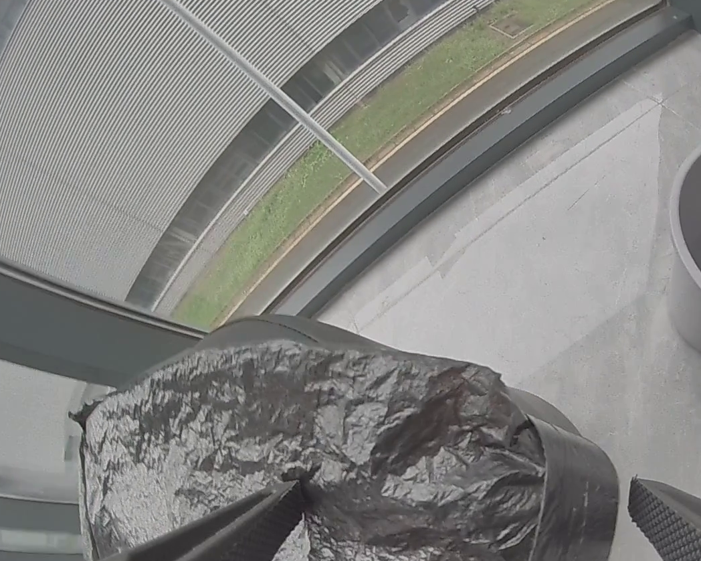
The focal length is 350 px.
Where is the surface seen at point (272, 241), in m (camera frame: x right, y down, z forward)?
(-0.172, -0.085, 0.786)

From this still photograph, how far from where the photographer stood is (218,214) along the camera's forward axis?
704 millimetres

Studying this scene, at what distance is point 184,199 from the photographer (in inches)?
25.90

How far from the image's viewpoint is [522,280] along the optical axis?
21.02 inches

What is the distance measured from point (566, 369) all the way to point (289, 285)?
0.66 metres

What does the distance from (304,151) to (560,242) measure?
0.49m

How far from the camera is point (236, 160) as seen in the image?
2.087 ft

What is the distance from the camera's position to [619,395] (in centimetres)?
36.6

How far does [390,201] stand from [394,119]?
0.582 ft

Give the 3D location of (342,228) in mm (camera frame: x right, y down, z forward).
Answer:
(-21, -117, 809)

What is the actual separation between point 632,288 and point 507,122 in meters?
0.42

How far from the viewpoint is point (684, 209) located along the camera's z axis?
0.23 m

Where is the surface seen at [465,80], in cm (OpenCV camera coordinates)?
(20.1, -39.8, 61.0)

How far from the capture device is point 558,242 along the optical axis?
511 millimetres

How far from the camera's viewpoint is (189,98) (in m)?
0.54

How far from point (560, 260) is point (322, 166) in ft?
1.57

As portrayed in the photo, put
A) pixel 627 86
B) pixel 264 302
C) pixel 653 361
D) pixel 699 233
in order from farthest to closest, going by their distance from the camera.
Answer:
1. pixel 264 302
2. pixel 627 86
3. pixel 653 361
4. pixel 699 233

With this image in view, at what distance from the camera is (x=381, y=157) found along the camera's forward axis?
0.70m

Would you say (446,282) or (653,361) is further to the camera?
(446,282)

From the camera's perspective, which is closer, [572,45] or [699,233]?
[699,233]

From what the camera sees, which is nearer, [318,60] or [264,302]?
[318,60]

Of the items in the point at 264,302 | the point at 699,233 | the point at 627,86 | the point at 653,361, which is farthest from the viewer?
the point at 264,302

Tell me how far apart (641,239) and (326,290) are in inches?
25.39
